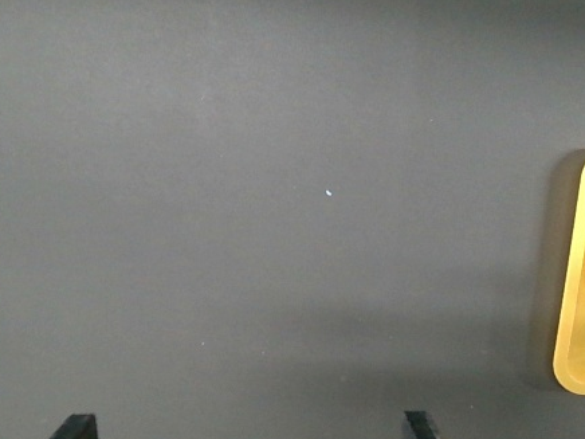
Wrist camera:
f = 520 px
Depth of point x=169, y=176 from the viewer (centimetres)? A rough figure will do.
Approx. 55 centimetres.
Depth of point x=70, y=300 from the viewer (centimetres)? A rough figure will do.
Approx. 56 centimetres.
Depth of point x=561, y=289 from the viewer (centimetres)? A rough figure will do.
Approx. 55 centimetres.
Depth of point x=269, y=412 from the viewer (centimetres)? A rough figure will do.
Approx. 57 centimetres.
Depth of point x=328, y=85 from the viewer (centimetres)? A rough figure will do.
Approx. 54 centimetres.
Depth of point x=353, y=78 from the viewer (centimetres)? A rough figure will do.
Approx. 54 centimetres.
